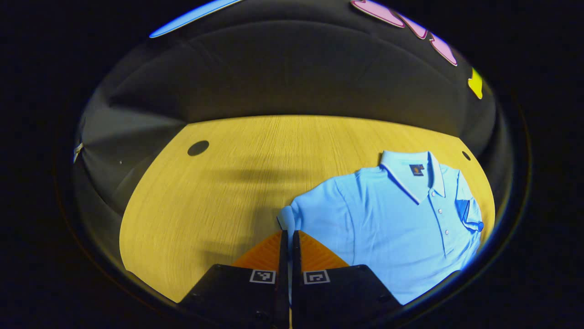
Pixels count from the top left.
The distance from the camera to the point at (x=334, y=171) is 0.221 meters.
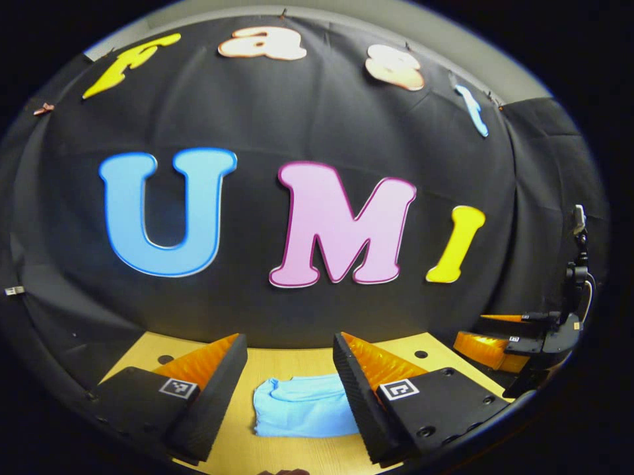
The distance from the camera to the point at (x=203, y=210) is 0.371 meters.
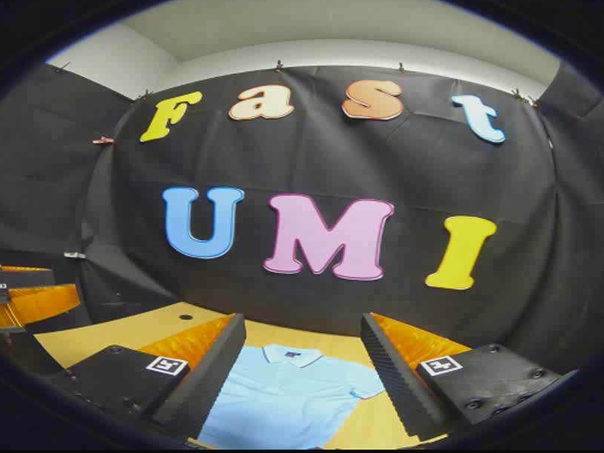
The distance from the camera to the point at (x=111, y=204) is 0.644 meters.
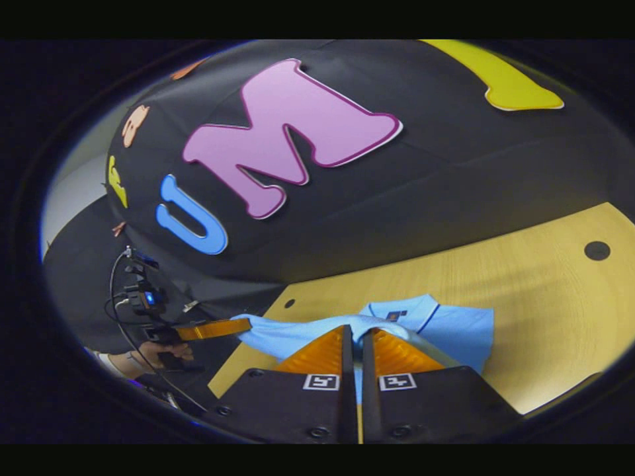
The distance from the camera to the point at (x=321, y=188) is 0.417 meters.
